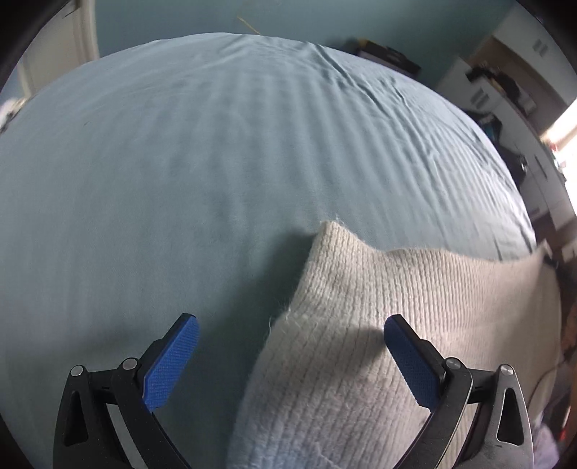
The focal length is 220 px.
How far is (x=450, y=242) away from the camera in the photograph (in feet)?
0.659

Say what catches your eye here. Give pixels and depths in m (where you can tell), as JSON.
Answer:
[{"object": "blue wall", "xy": [252, 14]}, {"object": "cream ribbed knit garment", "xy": [378, 324], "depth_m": 0.118}, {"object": "pale blue bed sheet", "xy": [181, 161], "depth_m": 0.153}]

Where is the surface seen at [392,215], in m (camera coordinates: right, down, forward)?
(0.093, -0.031, 0.188)

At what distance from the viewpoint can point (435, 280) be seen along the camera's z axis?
0.478 ft

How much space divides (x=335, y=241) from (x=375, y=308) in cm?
5.1

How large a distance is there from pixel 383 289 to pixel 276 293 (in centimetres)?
7.0

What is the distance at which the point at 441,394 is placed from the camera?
0.168 feet

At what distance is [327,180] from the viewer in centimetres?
18.1

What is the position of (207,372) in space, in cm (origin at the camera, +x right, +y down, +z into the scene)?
(-4.9, 7.2, 10.9)

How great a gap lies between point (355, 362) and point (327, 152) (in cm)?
17.7

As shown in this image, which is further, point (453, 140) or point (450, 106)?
point (450, 106)

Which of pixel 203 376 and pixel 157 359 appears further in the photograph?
pixel 203 376

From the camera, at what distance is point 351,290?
13.0 centimetres

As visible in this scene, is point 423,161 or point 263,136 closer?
point 263,136

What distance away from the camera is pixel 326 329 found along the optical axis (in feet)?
0.360

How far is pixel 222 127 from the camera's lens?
176 millimetres

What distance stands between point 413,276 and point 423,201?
114mm

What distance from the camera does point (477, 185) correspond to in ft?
0.907
